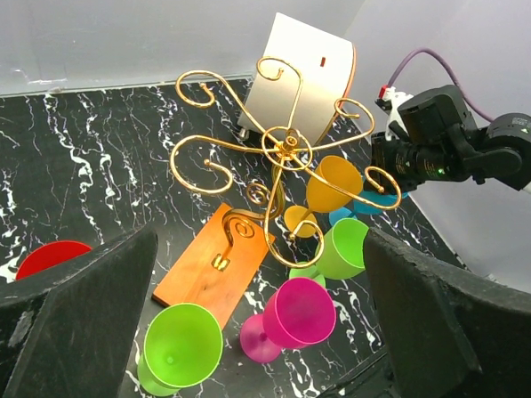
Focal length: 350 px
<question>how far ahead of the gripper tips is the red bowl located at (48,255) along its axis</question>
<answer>0.103m</answer>
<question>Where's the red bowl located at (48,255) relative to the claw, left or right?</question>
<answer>left</answer>
